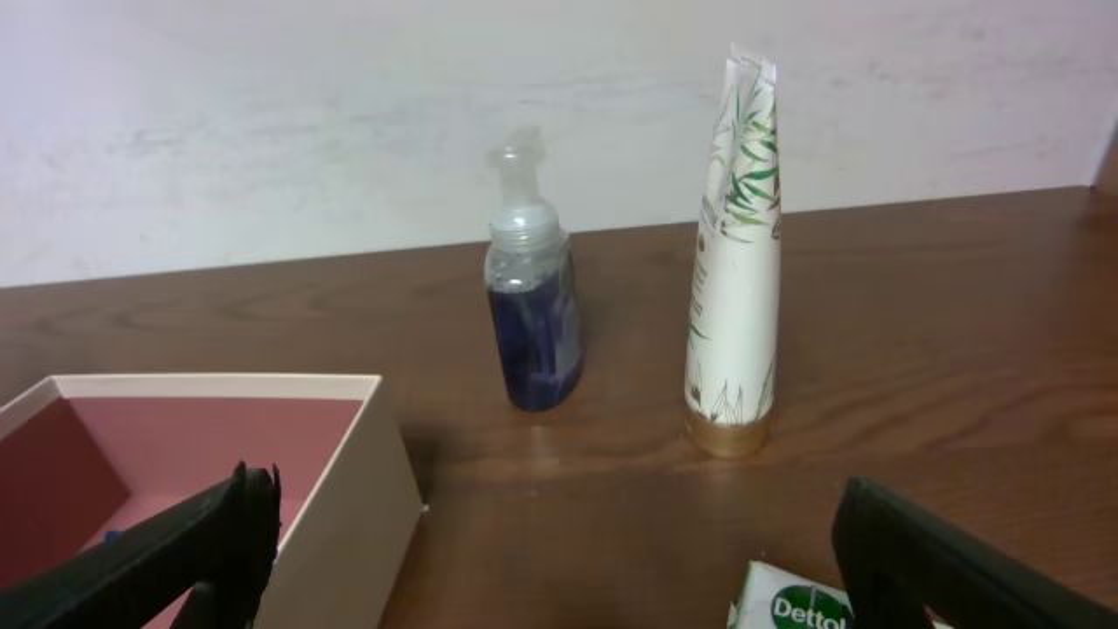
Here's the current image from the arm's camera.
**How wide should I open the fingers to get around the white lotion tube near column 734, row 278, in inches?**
1.5 in wide.

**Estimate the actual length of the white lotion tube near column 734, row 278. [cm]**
20.6 cm.

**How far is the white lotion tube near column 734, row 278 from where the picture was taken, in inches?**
Maybe 10.4 in.

